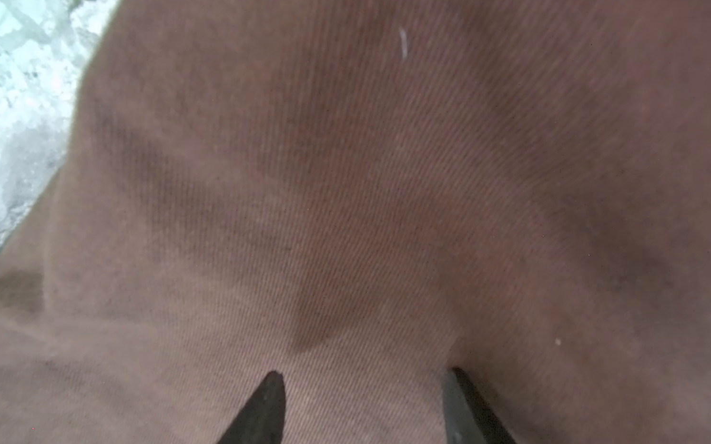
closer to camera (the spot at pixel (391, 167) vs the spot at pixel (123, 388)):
spot at pixel (391, 167)
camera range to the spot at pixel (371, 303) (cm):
9.4
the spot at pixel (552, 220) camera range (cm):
7.5
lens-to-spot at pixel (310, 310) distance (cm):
9.8
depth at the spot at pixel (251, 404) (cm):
8.1
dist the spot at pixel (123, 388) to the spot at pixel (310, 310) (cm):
9.4
